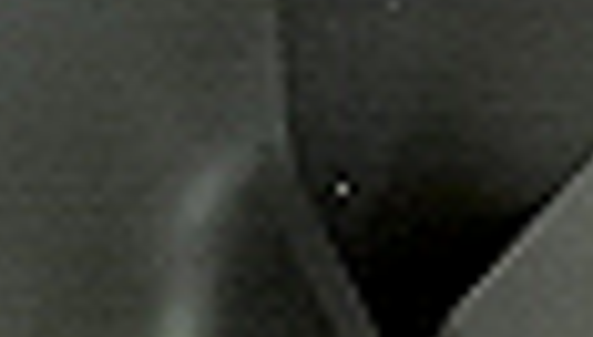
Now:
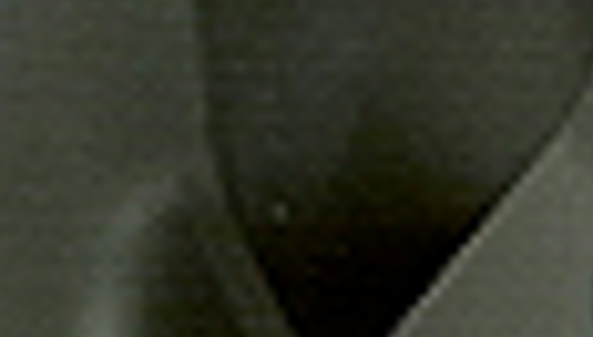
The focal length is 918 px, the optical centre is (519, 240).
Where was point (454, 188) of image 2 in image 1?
[507, 180]
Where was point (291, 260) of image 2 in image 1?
[351, 236]
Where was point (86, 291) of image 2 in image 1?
[169, 255]
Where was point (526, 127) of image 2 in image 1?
[574, 117]
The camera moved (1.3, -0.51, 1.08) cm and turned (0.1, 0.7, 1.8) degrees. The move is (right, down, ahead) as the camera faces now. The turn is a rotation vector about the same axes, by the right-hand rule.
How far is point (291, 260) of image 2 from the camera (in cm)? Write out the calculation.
Match in image 1: (351, 236)
Lens distortion: small
With the camera's turn undone = (351, 236) rotated by (-0.1, -0.7, -1.8) degrees = (339, 243)
Disparity in x = 339 - 291 = 48 px
Pixels from centre = 339 - 519 = -180 px
Depth = (focal length * move right - pixels from centre * move ahead) / disparity = (918 * 1.3 - (-180) * 1.08) / 48 = (1193.4 - (-194.4)) / 48 = 1387.8 / 48 = 28.9 cm
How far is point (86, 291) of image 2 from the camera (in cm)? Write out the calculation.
Match in image 1: (169, 255)
Lens distortion: small
With the camera's turn undone = (169, 255) rotated by (-0.1, -0.7, -1.8) degrees = (157, 268)
Disparity in x = 157 - 86 = 71 px
Pixels from centre = 157 - 519 = -362 px
Depth = (focal length * move right - pixels from centre * move ahead) / disparity = (918 * 1.3 - (-362) * 1.08) / 71 = (1193.4 - (-390.96)) / 71 = 1584.36 / 71 = 22.3 cm
